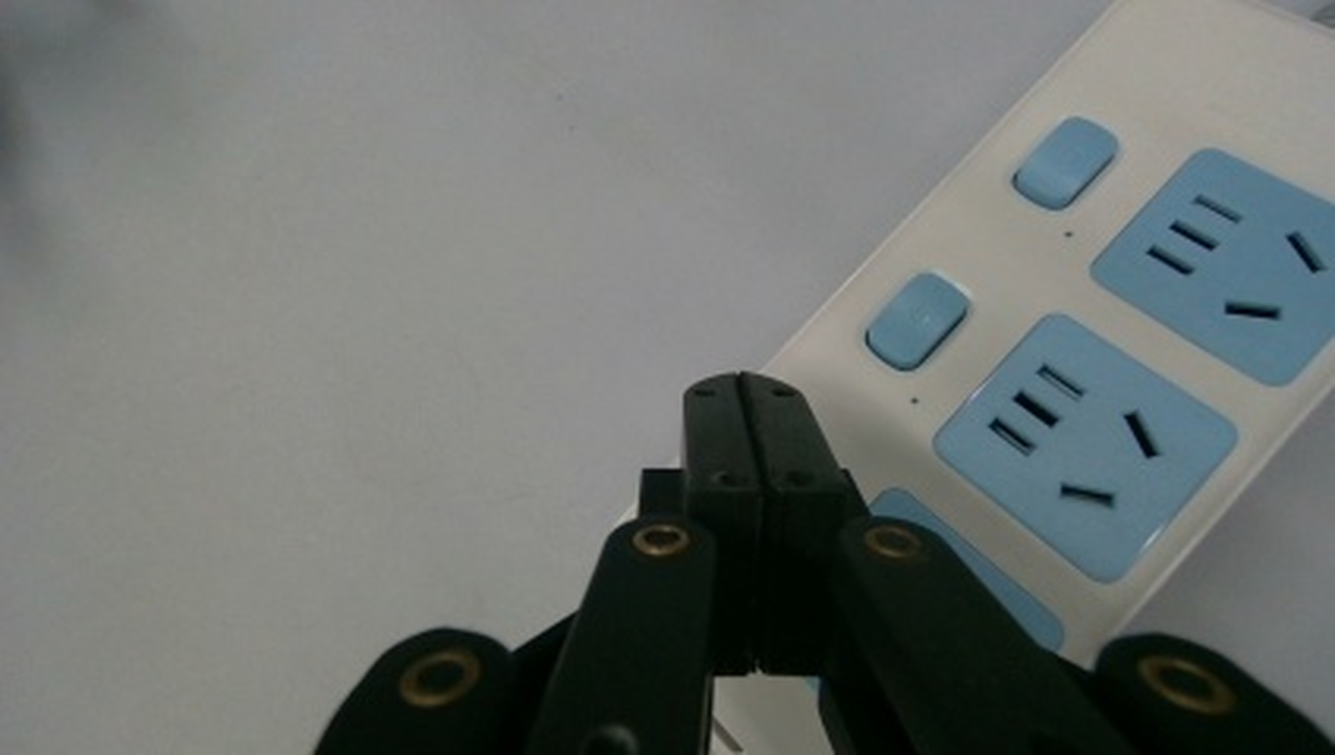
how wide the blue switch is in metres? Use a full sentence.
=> The real-world width of the blue switch is close to 0.01 m.
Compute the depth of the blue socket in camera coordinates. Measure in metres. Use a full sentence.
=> From where the picture was taken, the blue socket is about 0.11 m away.
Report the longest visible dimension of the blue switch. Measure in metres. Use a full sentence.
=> The real-world length of the blue switch comes to approximately 0.02 m.
